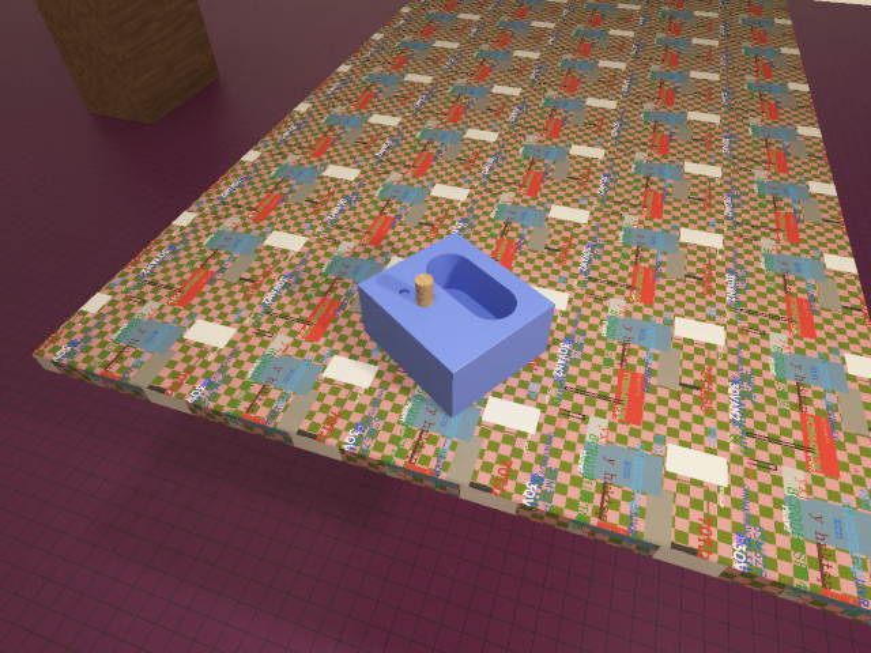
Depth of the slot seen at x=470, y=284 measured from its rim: 5.2 centimetres
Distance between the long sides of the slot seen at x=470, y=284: 5.0 centimetres
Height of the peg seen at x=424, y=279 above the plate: 2.9 centimetres
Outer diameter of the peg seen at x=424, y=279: 1.7 centimetres
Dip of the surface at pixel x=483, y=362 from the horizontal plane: 89 deg
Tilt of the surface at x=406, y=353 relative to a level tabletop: 90 deg
